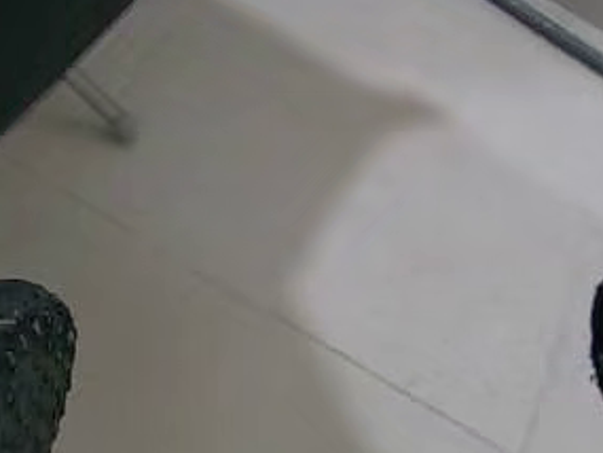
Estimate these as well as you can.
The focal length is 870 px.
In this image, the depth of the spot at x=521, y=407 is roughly 87.0cm.
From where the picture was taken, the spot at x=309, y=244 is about 88.8cm away.
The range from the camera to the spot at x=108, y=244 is 82.8cm.
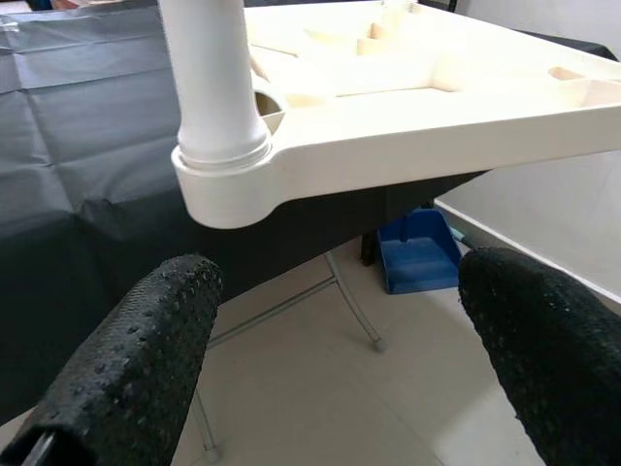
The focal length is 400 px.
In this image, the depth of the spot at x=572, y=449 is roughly 6.3cm.
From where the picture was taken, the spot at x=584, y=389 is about 6.1cm away.
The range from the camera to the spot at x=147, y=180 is 29.0cm.
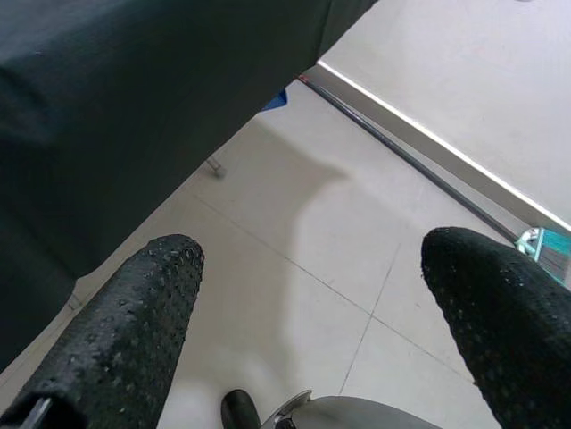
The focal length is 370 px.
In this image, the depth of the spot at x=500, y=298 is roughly 7.0cm.
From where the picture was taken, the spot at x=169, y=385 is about 7.5cm away.
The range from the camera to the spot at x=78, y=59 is 12.6cm.
